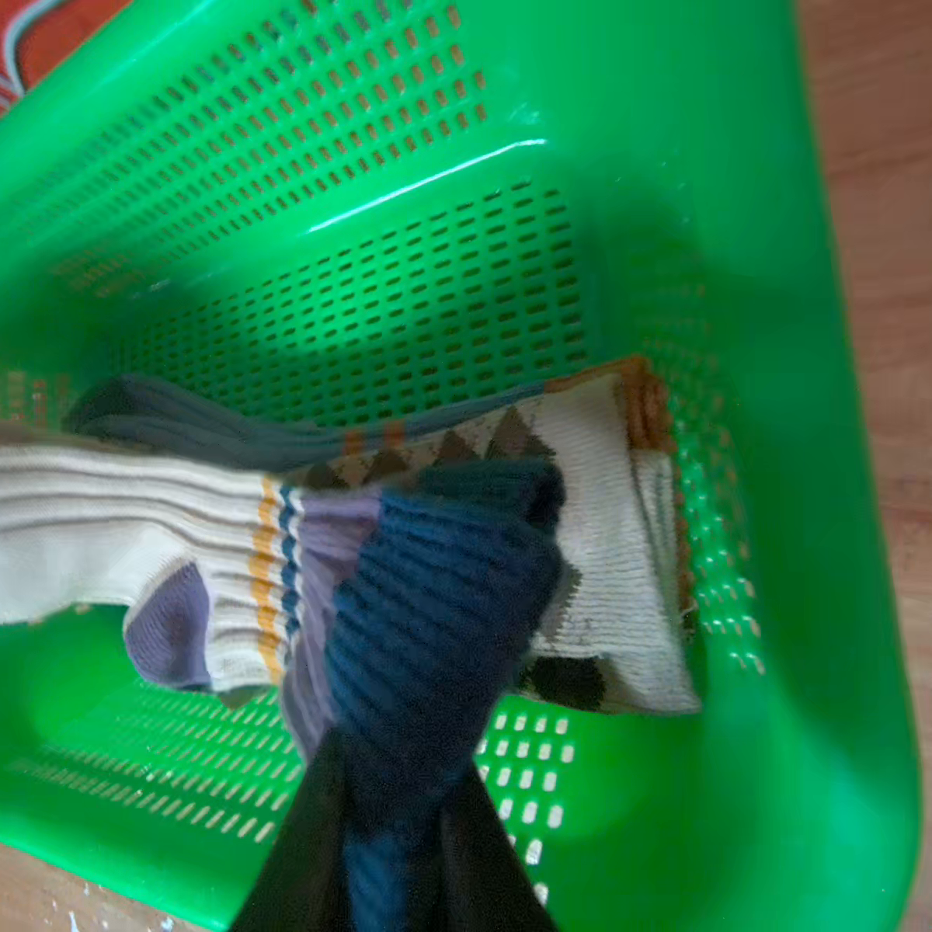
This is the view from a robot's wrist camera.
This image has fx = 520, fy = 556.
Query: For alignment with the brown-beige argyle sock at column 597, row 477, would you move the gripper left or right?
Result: Right.
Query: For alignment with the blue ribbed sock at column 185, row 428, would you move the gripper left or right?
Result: Left.
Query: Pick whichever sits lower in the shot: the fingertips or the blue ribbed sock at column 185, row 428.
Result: The fingertips.
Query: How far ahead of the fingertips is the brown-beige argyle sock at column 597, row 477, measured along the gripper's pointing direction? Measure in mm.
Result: 71mm.
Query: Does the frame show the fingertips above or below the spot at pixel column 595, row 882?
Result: Above.
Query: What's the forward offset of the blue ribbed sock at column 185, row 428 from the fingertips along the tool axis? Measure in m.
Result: 0.185m.
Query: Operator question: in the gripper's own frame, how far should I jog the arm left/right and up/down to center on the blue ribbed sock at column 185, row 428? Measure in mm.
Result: Left 109mm, then down 21mm.
